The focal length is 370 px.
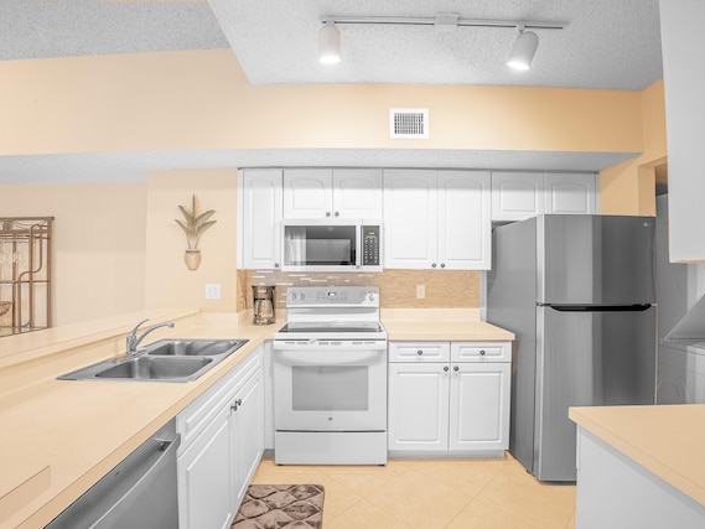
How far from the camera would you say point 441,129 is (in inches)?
102

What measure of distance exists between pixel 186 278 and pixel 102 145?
1.11 meters

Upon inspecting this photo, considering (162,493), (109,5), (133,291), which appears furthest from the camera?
(133,291)

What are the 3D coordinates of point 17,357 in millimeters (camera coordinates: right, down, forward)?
(-1230, 341, 1305)

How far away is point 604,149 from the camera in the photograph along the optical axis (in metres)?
2.68

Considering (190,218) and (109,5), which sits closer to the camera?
(109,5)

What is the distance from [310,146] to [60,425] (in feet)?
6.68

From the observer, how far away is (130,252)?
3.62m

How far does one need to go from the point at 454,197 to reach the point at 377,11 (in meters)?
1.51

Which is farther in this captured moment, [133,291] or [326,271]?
[133,291]

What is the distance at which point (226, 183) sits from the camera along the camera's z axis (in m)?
2.97

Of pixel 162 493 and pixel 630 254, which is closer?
pixel 162 493

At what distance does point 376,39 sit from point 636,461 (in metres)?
2.18

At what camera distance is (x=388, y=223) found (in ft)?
9.72

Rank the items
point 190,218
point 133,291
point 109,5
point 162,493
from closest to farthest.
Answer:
point 162,493, point 109,5, point 190,218, point 133,291

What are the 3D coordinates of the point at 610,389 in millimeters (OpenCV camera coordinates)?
(1629, 795, 2447)

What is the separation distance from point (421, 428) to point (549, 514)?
0.84m

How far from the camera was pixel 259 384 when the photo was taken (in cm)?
252

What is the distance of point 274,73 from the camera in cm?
240

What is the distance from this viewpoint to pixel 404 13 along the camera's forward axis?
6.28 ft

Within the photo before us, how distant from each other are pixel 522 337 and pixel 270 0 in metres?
2.54

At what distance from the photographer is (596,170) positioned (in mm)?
3095

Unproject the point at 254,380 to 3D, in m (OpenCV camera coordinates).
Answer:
(-0.64, 0.76, 2.39)
